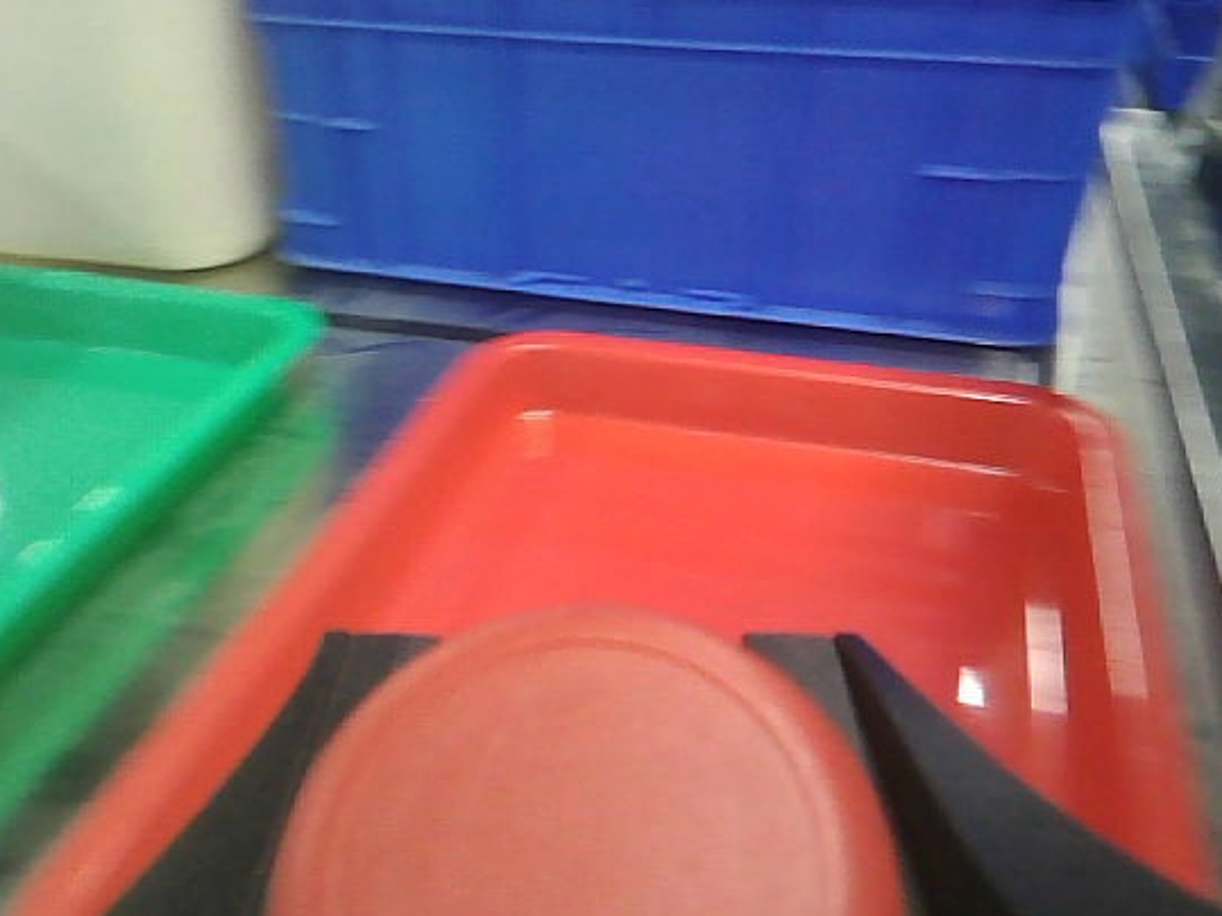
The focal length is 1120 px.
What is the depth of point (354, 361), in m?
0.540
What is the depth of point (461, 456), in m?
0.437
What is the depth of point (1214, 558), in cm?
37.8
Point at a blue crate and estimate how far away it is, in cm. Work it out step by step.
Position in the image: (851, 153)
Endpoints: (284, 133), (1090, 166)
Size in pixels = √((1090 - 284)² + (166 - 133)²) = 807 px
True size ≈ 38.9 cm
Depth = focal length · true size / size in pixels = 1120 · 38.9 / 807 = 54.0 cm
